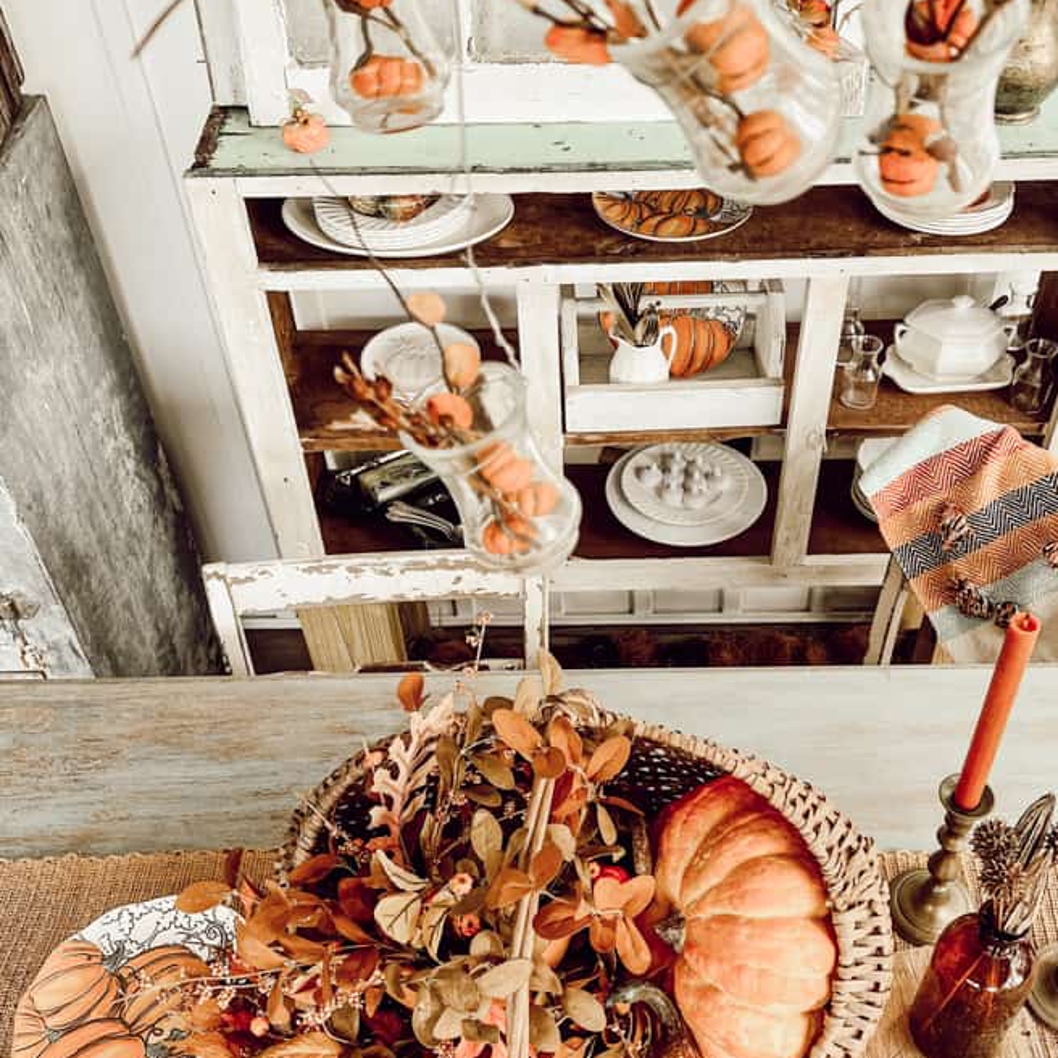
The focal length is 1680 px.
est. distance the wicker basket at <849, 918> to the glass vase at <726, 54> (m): 0.7
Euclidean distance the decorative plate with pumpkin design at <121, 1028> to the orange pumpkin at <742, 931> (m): 0.5
